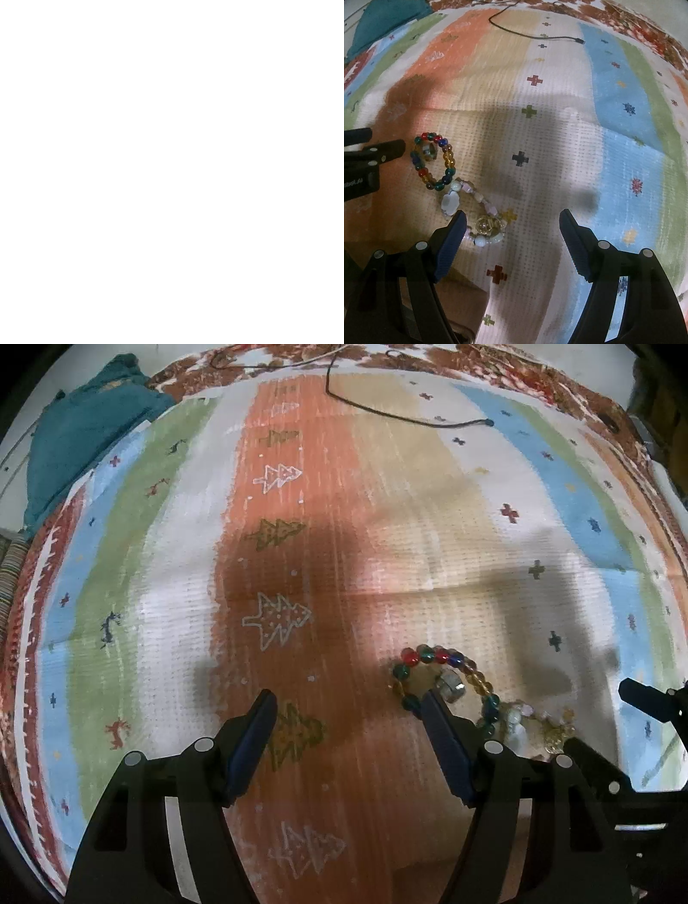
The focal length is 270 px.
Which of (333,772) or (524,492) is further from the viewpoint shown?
(524,492)

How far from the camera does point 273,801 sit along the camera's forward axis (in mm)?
115

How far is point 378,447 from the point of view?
0.202m

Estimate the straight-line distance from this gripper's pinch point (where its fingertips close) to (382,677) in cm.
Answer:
2.4

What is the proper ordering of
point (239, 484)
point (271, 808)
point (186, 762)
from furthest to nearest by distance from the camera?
point (239, 484) → point (271, 808) → point (186, 762)

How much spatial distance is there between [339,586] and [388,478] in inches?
4.22

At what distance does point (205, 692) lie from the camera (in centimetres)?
13.5

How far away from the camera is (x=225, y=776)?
0.064m

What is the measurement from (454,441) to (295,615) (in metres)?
0.242

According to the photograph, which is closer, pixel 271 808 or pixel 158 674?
pixel 271 808

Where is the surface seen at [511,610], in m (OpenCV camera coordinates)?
(0.111, -0.012, 0.154)

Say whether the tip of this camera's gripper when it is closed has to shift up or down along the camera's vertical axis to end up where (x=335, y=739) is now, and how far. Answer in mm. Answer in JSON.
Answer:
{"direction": "down", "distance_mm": 24}

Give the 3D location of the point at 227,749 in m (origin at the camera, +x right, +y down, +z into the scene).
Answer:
(-0.039, 0.039, 0.073)

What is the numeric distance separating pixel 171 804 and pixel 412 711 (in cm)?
16.3

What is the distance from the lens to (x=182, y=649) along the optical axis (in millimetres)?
142

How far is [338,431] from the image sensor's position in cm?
20.9

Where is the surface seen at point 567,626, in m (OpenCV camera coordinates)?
(0.166, -0.001, 0.149)

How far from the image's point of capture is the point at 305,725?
132mm

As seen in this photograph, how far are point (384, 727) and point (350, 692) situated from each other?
0.027 m

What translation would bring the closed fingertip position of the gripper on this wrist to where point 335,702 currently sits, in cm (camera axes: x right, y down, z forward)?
(-0.7, 0.5, 0.7)

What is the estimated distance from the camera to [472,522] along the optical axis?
17.3 cm

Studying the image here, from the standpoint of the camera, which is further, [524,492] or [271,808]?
[524,492]

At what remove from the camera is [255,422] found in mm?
218

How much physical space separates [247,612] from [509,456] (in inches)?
12.11

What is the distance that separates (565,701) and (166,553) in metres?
0.314

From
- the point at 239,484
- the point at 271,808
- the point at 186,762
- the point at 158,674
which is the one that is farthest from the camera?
the point at 239,484

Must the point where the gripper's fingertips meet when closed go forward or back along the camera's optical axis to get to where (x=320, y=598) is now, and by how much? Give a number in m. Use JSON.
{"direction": "forward", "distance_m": 0.026}
